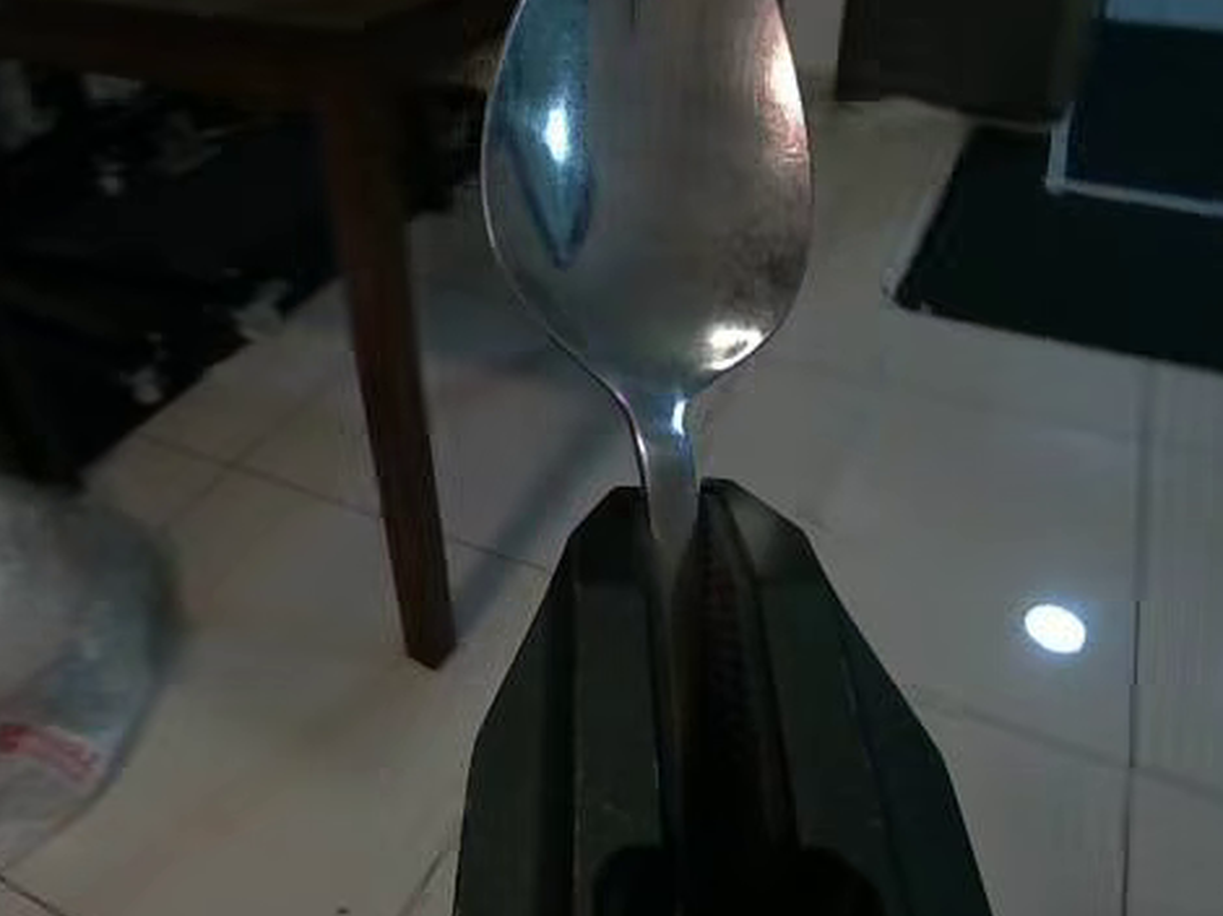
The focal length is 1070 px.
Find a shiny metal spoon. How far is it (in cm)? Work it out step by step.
Location: (646, 160)
Endpoints: (495, 252), (811, 199)
Span in the image = √((811 − 495)² + (252 − 199)²) = 320 px
Physical span ≈ 3.8 cm
Distance = focal length × physical span ÷ span in the image = 1070 × 3.8 ÷ 320 = 12.7 cm
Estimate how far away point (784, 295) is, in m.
0.125
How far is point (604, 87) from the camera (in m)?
0.118
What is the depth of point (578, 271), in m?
0.119
